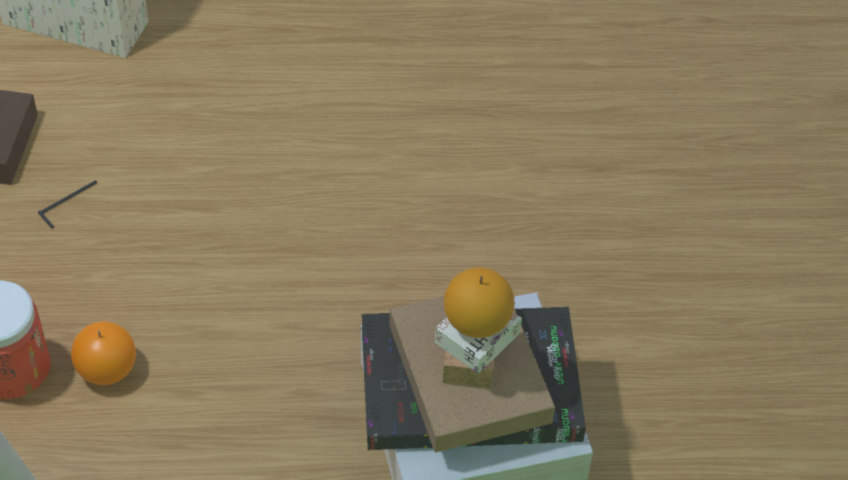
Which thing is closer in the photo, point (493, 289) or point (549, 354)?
point (493, 289)

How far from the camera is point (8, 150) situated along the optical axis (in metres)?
1.854

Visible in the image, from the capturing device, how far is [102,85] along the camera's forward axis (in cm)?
196.5

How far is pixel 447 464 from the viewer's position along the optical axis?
1.595m

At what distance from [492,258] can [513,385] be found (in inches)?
10.51

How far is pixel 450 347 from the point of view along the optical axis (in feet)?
5.122

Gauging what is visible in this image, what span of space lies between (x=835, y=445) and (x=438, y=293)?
1.412ft

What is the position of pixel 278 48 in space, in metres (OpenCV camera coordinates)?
(-0.170, -0.224, 2.008)

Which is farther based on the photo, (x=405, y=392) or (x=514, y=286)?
(x=514, y=286)

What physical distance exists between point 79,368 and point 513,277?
1.507ft

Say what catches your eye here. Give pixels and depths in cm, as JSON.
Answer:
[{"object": "hex key", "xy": [61, 201], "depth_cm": 185.6}]

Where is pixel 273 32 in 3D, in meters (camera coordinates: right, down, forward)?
(-0.177, -0.244, 2.024)

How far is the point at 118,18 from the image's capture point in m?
1.940

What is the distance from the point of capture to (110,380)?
1.691 metres

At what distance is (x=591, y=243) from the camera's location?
184.5cm

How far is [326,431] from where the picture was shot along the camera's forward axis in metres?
1.692

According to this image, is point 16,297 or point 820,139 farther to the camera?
point 820,139

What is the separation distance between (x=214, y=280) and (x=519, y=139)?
38.5 cm
